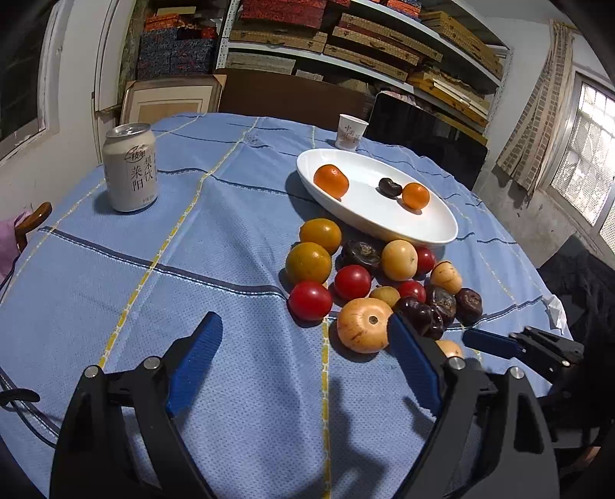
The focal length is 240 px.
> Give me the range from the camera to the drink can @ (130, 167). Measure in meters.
0.176 meters
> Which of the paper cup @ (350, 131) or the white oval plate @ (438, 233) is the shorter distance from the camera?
the white oval plate
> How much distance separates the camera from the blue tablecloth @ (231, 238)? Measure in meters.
0.216 meters
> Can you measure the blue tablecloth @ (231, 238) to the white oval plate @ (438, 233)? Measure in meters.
0.277 meters
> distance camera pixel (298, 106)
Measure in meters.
1.157 meters
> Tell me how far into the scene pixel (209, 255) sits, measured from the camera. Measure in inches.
7.8 inches
